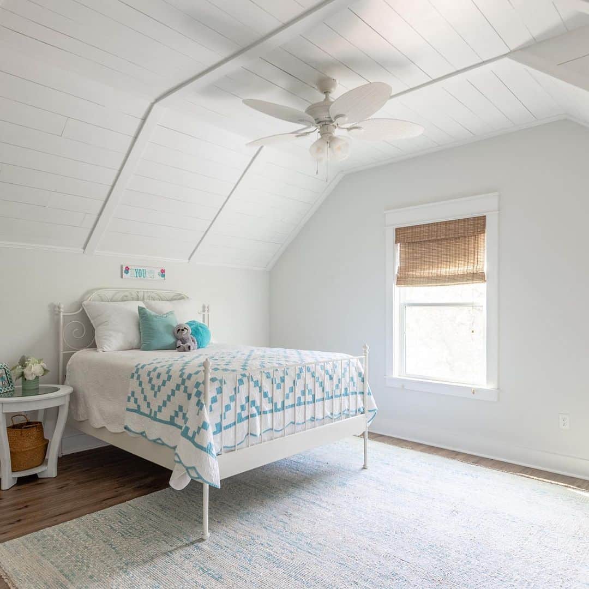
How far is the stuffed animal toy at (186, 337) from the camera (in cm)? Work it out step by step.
Edge pixels: (185, 323), (185, 351)
Physical span ≈ 21.7 cm
Span in the image = 351 − 323 = 28 px
Focal length ≈ 470 px
Distance from the camera = focal length × physical span / span in the image = 470 × 21.7 / 28 = 364.2 cm
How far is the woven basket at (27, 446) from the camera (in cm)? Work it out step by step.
Edge pixels: (23, 414), (23, 471)
Physical span ≈ 36.2 cm
Span in the image = 471 − 414 = 57 px
Distance from the camera = focal length × physical span / span in the image = 470 × 36.2 / 57 = 298.5 cm
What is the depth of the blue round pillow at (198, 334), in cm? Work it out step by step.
Edge pixels: (192, 320), (205, 347)
Physical span ≈ 24.8 cm
Span in the image = √((205 − 192)² + (347 − 320)²) = 30 px
Distance from the camera = focal length × physical span / span in the image = 470 × 24.8 / 30 = 388.5 cm
